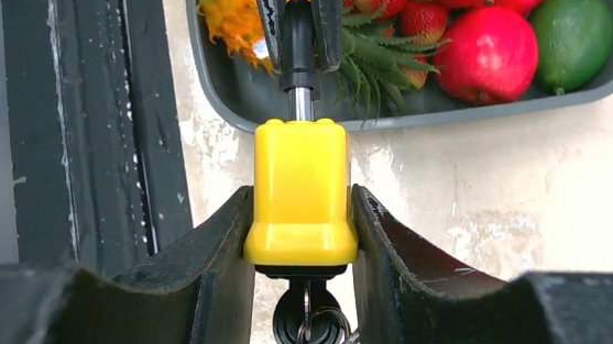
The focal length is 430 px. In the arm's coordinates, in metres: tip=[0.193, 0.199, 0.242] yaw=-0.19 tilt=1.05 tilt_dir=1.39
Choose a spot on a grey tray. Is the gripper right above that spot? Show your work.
Grey tray: pixel (242, 93)
Going straight down, the gripper lands at: (305, 193)
Gap right in the picture ≈ -0.061 m
Gap up in the picture ≈ 0.101 m
Picture right, in the arm's axes = (cos(yaw), sin(yaw)) = (cos(-0.19), sin(-0.19)) = (0.982, -0.189)
Picture up, in the arm's axes = (-sin(yaw), cos(yaw)) = (0.189, 0.982)
Move = gap right × picture right + gap up × picture up = -0.061 × (0.982, -0.189) + 0.101 × (0.189, 0.982) = (-0.041, 0.111) m
Target = tip + move = (0.193, 0.199) + (-0.041, 0.111) = (0.152, 0.310) m
Length of the move = √((-0.041)² + 0.111²) = 0.118 m
Lined up (within 0.02 m)? 0.118 ≥ 0.02, so no
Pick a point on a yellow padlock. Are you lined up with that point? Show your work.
Yellow padlock: pixel (302, 228)
Going straight down, the gripper lands at: (305, 193)
Gap right in the picture ≈ 0.001 m
Gap up in the picture ≈ -0.010 m
Picture right, in the arm's axes = (cos(yaw), sin(yaw)) = (cos(-0.19), sin(-0.19)) = (0.982, -0.189)
Picture up, in the arm's axes = (-sin(yaw), cos(yaw)) = (0.189, 0.982)
Move = gap right × picture right + gap up × picture up = 0.001 × (0.982, -0.189) + (-0.010) × (0.189, 0.982) = (-0.001, -0.010) m
Target = tip + move = (0.193, 0.199) + (-0.001, -0.010) = (0.192, 0.189) m
Length of the move = √((-0.001)² + (-0.010)²) = 0.010 m
Lined up (within 0.02 m)? 0.010 < 0.02, so yes
